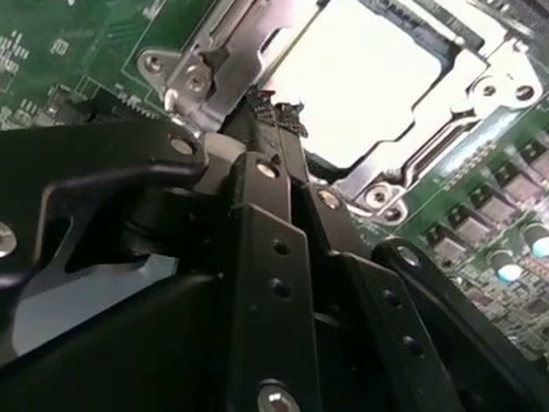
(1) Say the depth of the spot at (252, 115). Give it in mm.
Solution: 145 millimetres
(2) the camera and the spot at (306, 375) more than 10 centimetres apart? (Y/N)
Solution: N
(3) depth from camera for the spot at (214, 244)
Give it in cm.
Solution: 10.1 centimetres
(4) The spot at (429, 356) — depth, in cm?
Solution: 8.7 centimetres
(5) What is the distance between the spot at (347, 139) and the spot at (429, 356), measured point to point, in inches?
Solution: 3.7 inches
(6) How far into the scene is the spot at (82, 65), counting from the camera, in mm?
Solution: 162 millimetres
